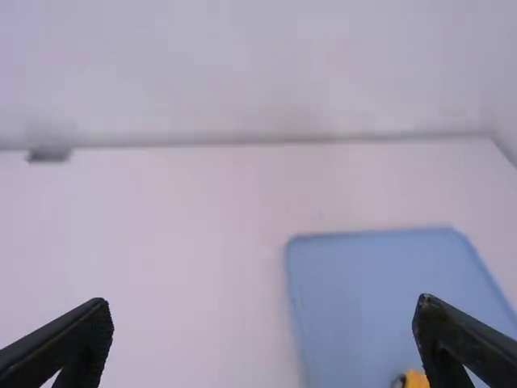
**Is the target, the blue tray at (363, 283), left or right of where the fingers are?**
Right.

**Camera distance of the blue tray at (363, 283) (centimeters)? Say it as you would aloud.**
Forty centimetres.

